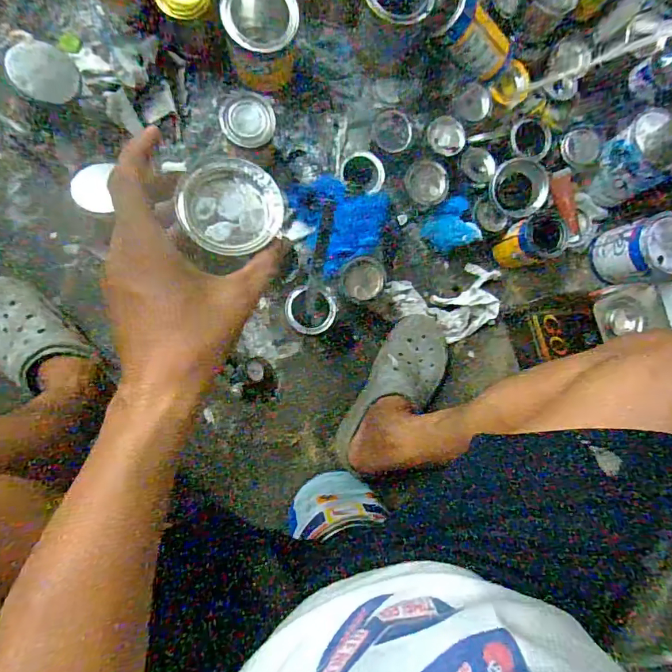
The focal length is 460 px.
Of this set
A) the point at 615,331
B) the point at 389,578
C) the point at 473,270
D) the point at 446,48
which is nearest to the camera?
the point at 389,578

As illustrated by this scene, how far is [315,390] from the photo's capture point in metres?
0.795

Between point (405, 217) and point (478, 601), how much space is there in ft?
2.024

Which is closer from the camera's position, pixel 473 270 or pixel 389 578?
pixel 389 578

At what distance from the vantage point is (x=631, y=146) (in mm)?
716

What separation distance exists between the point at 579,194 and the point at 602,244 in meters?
0.101

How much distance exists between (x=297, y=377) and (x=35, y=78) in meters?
0.540

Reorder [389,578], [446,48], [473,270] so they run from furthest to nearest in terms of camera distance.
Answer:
[473,270] → [446,48] → [389,578]

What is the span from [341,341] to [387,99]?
1.379ft

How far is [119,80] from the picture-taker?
0.694 m

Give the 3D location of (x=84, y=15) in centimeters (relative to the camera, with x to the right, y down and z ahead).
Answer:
(-40.8, -52.3, 77.3)

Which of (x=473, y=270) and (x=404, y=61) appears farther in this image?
(x=473, y=270)

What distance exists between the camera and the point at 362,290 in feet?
2.343

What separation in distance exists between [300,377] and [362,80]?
512 millimetres

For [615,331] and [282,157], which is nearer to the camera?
[615,331]

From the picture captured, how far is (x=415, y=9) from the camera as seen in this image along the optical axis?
0.685 metres

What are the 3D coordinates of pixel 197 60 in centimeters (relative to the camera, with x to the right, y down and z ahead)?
(-21.4, -42.9, 72.8)

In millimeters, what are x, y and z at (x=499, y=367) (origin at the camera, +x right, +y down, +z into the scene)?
(313, 60, 859)

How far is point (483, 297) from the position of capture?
0.776 metres

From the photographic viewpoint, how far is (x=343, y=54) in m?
0.749

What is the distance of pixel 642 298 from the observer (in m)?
0.612

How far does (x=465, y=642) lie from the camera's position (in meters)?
0.307

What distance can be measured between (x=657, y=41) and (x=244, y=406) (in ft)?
2.866
